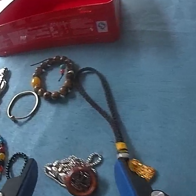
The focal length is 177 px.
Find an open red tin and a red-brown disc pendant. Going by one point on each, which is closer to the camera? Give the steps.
Open red tin: pixel (53, 32), depth ≈ 26.2 cm
Red-brown disc pendant: pixel (82, 179), depth ≈ 15.5 cm
Compare the depths: 15.5 < 26.2
Closer: red-brown disc pendant
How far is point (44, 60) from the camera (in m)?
0.276
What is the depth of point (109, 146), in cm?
17.3
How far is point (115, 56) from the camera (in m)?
0.238
